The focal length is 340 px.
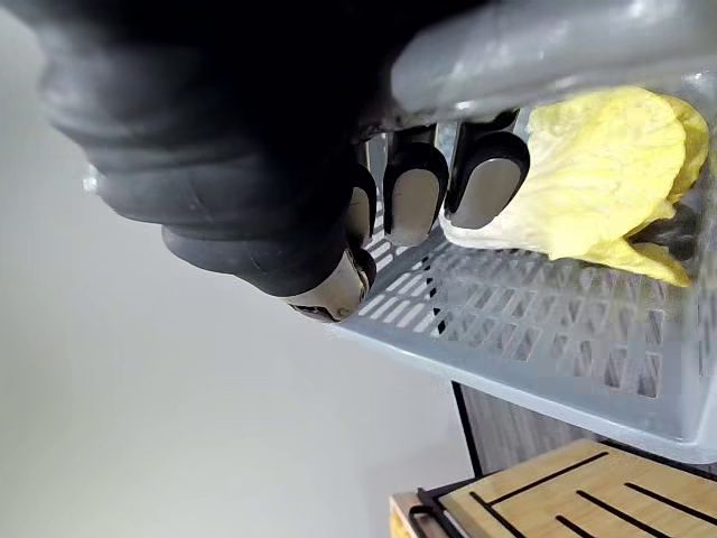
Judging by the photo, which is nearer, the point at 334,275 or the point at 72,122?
the point at 72,122

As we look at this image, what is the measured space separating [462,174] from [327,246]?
0.05 metres

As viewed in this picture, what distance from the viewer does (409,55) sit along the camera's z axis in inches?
2.19

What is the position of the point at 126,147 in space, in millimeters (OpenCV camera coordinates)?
(-31, -18, 47)

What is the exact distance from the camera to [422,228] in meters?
0.11

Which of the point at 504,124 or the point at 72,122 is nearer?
the point at 72,122

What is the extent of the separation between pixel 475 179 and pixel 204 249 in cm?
7.5

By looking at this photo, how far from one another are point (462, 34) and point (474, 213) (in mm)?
64

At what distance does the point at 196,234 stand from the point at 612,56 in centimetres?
7.2

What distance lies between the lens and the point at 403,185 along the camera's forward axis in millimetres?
96

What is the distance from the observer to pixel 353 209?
9.9 centimetres

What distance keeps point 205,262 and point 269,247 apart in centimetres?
1.6

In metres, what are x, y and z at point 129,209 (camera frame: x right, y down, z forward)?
(-0.040, -0.013, 0.061)

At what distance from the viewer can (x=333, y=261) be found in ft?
0.29

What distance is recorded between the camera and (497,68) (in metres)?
0.05

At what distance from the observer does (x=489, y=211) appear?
10.7cm

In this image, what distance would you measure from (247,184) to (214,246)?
21 millimetres

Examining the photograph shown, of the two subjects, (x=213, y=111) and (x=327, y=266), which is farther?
(x=327, y=266)

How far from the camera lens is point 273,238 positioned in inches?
2.68

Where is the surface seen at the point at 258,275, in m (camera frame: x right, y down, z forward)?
(-0.021, -0.001, 0.078)

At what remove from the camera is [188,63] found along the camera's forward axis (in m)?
0.04
